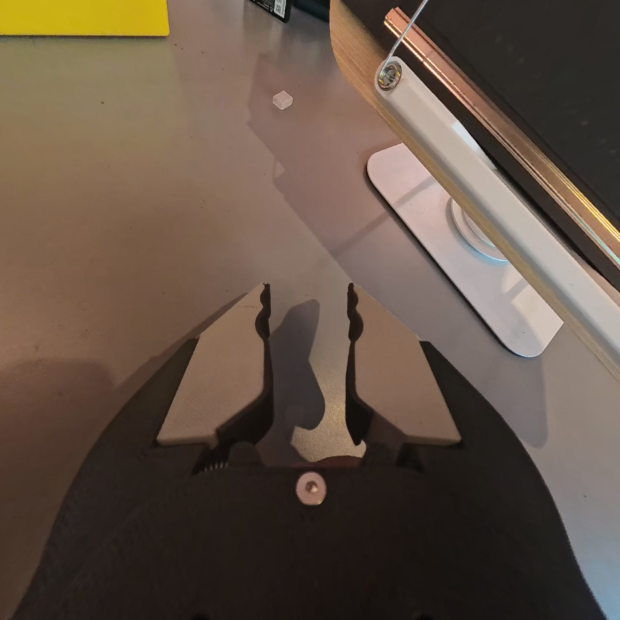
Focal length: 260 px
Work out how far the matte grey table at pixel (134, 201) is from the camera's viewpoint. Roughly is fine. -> 17 centimeters
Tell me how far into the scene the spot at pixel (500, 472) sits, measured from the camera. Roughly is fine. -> 6 centimeters
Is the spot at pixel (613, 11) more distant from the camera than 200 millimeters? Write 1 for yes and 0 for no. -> 0
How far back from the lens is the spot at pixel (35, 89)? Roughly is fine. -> 17 centimeters
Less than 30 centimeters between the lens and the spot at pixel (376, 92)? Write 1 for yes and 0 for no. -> 1
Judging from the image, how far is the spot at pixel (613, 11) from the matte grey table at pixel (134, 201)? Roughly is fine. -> 24 centimeters
